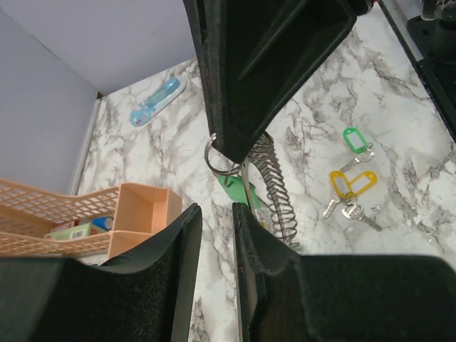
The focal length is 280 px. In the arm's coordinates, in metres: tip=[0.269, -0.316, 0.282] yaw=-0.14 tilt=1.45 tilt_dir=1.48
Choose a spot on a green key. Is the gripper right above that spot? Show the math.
Green key: at (231, 190)
Spot straight below the gripper: (312, 289)
Error right in the picture ≈ 0.009 m (as if seen from straight overhead; perspective puts the point's pixel left of the landing spot)
Error up in the picture ≈ 0.009 m
Picture right, in the arm's axes = (cos(yaw), sin(yaw)) = (cos(-0.14), sin(-0.14)) = (0.990, -0.140)
Picture up, in the arm's axes = (-sin(yaw), cos(yaw)) = (0.140, 0.990)
Move = error right · picture right + error up · picture up = 0.009 · (0.990, -0.140) + 0.009 · (0.140, 0.990) = (0.010, 0.008) m
Target = tip + move = (0.269, -0.316) + (0.010, 0.008) = (0.279, -0.308) m
Length of the move = √(0.010² + 0.008²) = 0.013 m
Lined up (within 0.02 m)? 0.013 < 0.02, so yes
